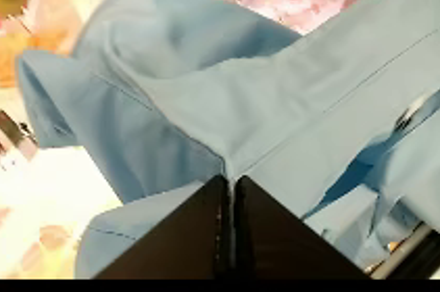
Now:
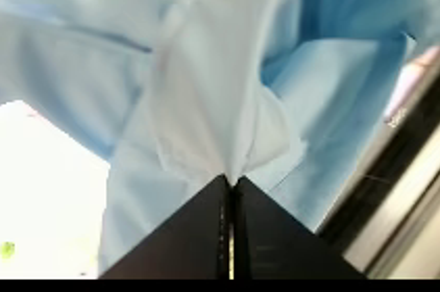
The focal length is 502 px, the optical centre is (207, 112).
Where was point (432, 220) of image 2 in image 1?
out of view
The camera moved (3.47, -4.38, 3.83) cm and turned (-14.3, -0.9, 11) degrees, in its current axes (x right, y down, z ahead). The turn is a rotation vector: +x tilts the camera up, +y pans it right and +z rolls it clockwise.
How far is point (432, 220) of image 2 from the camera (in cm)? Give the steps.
In image 1: out of view, so can't triangulate
Depth ~ 48.4 cm
